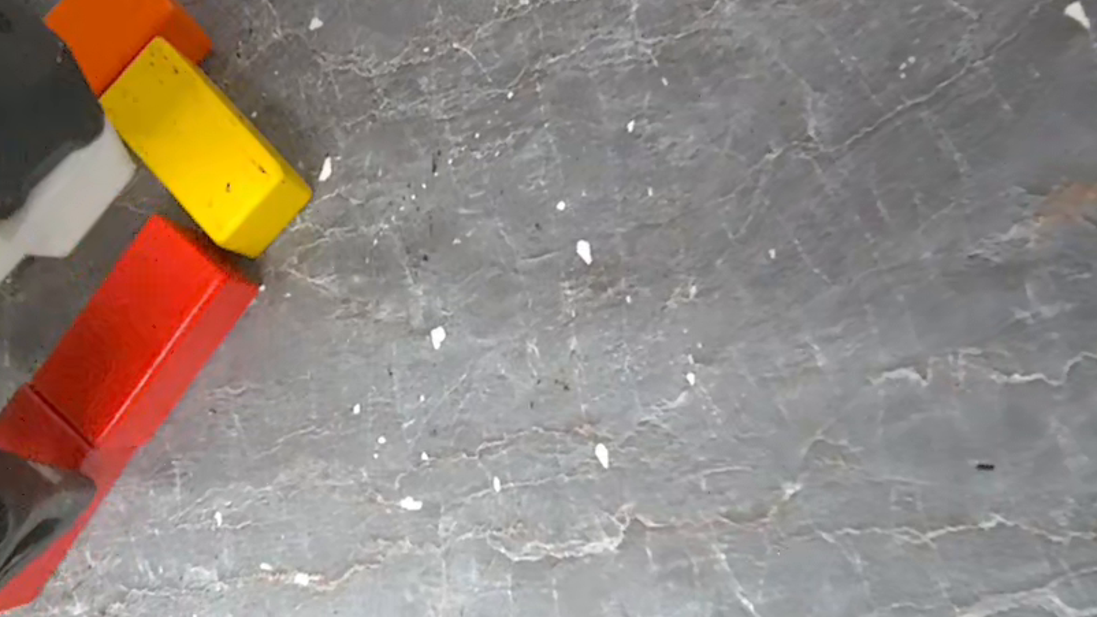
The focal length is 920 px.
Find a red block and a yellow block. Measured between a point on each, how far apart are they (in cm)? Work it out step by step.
Red block: at (115, 376), depth ≈ 26.4 cm
Yellow block: at (234, 182), depth ≈ 26.6 cm
Difference across the image ≈ 6.2 cm
Depth difference = 26.6 − 26.4 = 0.2 cm
Straight-line distance = √(difference across the image² + depth difference²) = √(6.2² + 0.2²) = 6.2 cm
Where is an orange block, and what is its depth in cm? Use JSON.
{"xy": [115, 11], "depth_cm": 27.6}
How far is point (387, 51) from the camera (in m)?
0.293
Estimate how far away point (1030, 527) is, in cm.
25.2
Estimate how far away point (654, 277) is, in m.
0.274
